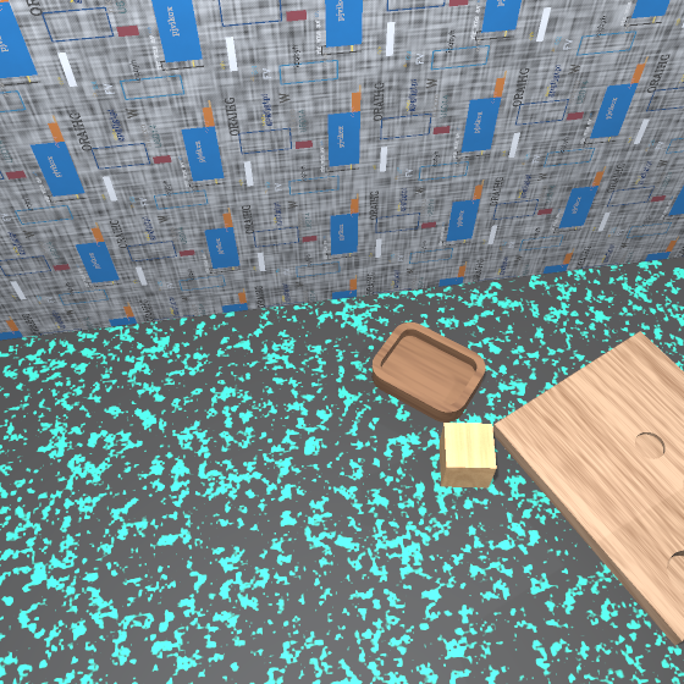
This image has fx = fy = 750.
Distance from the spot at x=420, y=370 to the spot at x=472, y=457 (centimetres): 8.7
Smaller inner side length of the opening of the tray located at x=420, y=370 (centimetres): 4.4
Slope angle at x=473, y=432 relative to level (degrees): 0
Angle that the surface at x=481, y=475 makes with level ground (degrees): 90
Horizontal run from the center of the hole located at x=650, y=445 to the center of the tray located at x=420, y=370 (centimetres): 15.6
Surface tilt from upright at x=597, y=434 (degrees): 90
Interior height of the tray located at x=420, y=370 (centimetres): 0.9
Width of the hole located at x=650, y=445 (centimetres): 2.0
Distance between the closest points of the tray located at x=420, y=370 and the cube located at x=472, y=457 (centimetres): 1.6
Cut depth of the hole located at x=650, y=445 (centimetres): 0.3
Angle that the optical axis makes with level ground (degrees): 56
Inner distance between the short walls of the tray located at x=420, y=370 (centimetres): 6.0
